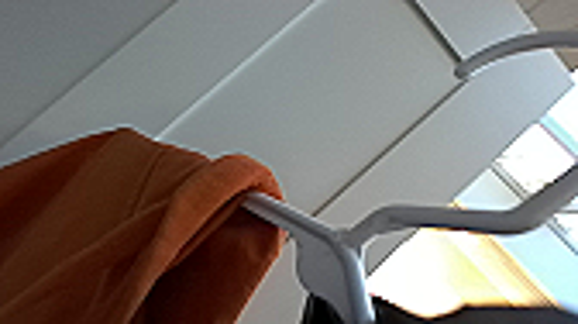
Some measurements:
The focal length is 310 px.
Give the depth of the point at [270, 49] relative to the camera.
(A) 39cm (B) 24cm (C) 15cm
A

